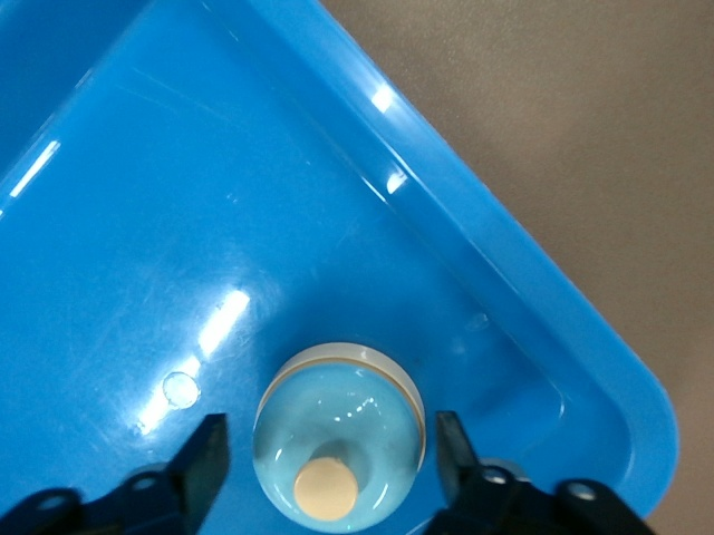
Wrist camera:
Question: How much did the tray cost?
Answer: Can't tell from the photo

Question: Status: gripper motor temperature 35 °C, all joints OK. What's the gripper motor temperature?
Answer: The gripper motor temperature is 35 °C.

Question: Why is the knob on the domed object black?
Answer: The knob isn't black; it's cream-coloured.

Question: Range to the blue bell at 337,447?
Answer: 138 millimetres.

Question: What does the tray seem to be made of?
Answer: Shiny plastic

Question: If you measured from the camera, would the point at 68,408 or the point at 443,38 be closer?
Answer: The point at 443,38.

